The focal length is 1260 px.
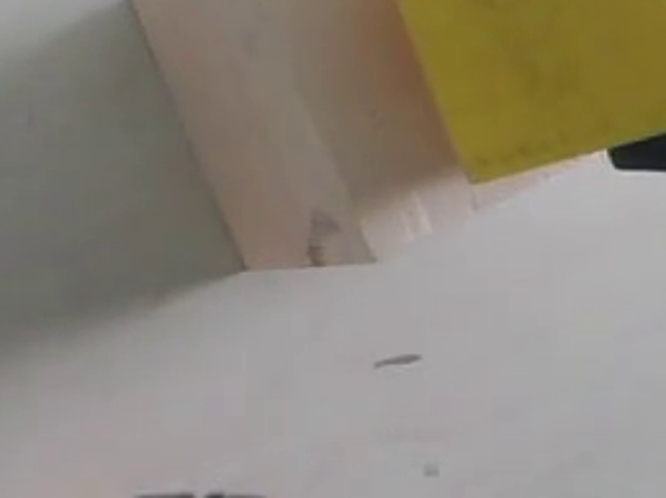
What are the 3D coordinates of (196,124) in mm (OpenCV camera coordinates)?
(-35, -32, 323)

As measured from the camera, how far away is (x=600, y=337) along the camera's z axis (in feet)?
1.25

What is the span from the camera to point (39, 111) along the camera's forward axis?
317 mm

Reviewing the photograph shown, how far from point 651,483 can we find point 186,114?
17.6 centimetres

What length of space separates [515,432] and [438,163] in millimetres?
123

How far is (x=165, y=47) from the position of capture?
318 millimetres

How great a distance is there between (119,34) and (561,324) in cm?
15.2

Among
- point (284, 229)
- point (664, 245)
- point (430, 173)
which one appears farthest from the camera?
point (664, 245)

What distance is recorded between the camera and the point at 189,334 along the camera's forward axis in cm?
33.0

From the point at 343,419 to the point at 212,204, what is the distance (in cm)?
6.9

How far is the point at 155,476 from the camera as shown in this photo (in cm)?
32.4

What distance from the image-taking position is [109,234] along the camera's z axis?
322mm

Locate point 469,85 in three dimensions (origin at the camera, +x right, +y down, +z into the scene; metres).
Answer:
(0.025, -0.030, 0.240)

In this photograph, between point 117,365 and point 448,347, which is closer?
point 117,365

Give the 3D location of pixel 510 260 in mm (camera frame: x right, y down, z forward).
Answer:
(50, 3, 369)

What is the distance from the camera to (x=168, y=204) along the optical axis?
0.33 meters

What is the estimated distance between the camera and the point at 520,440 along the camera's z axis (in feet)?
1.21

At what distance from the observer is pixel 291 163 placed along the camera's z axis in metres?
0.28

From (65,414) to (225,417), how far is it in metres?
0.04

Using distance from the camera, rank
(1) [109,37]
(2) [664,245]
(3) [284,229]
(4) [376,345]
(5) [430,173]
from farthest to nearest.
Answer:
1. (2) [664,245]
2. (4) [376,345]
3. (1) [109,37]
4. (3) [284,229]
5. (5) [430,173]

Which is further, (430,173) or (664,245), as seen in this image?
(664,245)

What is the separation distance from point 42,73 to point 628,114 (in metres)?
0.16

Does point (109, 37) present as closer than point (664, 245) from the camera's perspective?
Yes
